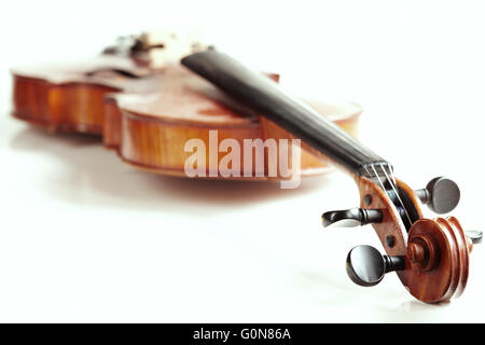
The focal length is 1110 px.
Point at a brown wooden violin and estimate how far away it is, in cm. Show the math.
Location: (243, 113)
Endpoints: (13, 71), (472, 246)
Apparent span = √((472 − 13)² + (246 − 71)²) = 491 px
Actual span ≈ 42.9 cm
Depth = focal length × actual span / apparent span = 1110 × 42.9 / 491 = 97.0 cm
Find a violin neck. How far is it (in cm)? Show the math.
Location: (283, 110)
Endpoints: (193, 54), (374, 168)
Apparent span = √((374 − 193)² + (168 − 54)²) = 214 px
Actual span ≈ 17.8 cm
Depth = focal length × actual span / apparent span = 1110 × 17.8 / 214 = 92.3 cm
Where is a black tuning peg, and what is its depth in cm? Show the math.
Location: (351, 217)
Endpoints: (321, 219), (382, 215)
Apparent span = √((382 − 321)² + (219 − 215)²) = 61 px
Actual span ≈ 4.2 cm
Depth = focal length × actual span / apparent span = 1110 × 4.2 / 61 = 76.4 cm
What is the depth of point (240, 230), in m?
0.929
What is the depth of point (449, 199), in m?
0.815
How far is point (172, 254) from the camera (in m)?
0.878
